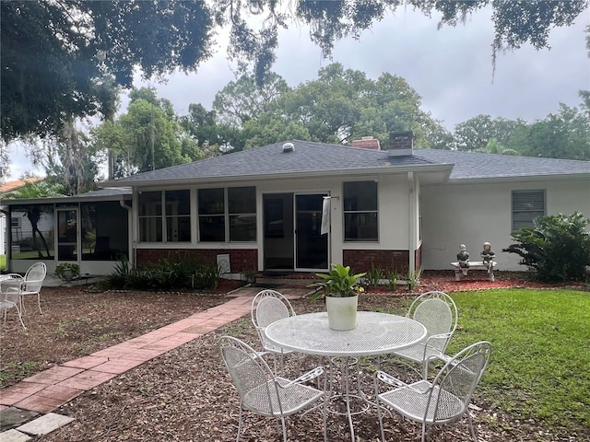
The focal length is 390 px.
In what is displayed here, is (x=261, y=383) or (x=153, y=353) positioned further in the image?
(x=153, y=353)

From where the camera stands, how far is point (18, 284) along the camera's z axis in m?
6.25

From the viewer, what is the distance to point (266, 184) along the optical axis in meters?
9.70

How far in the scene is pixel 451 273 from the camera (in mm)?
10703

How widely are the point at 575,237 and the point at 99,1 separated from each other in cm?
985

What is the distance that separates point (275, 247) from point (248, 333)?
6824 millimetres

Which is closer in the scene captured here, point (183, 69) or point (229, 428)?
point (229, 428)

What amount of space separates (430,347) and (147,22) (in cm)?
586

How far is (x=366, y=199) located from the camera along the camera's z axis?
898 cm

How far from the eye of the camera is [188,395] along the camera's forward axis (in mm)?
3494

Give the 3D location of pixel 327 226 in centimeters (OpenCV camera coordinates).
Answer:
(76, 14, 901)

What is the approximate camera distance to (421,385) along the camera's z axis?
9.41 feet

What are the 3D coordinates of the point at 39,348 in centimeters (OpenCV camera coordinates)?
(-326, 163, 498)

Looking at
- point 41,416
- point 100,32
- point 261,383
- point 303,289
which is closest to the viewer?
point 261,383

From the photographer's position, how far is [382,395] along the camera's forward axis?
8.72ft

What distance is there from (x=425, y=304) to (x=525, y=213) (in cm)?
874

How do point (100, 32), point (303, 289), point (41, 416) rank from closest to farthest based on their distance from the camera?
point (41, 416) → point (100, 32) → point (303, 289)

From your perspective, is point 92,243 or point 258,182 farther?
point 92,243

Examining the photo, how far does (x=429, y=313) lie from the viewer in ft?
12.3

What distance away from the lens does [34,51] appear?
18.2ft

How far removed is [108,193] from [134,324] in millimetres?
8209

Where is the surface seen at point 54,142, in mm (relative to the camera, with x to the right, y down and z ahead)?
(-6868, -2254, 11164)

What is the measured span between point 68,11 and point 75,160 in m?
9.18
